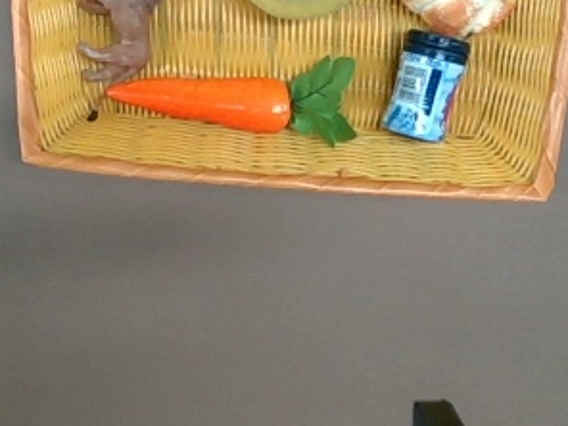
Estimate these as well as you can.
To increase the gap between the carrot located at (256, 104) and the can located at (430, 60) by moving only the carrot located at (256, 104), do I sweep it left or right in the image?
left
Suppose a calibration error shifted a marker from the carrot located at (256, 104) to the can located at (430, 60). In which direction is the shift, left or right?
right
